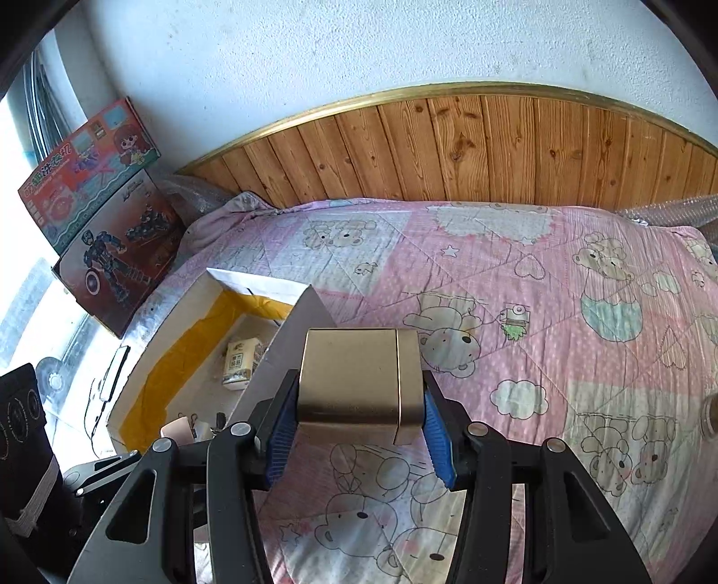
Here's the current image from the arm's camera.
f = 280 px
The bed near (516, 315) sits 31.0 centimeters from the camera.
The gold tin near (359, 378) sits 10.9 centimeters from the camera.
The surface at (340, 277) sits 45.4 centimeters from the camera.
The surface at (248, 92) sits 43.7 centimeters from the camera.
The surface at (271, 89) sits 42.3 centimeters from the camera.
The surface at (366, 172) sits 53.2 centimeters from the camera.
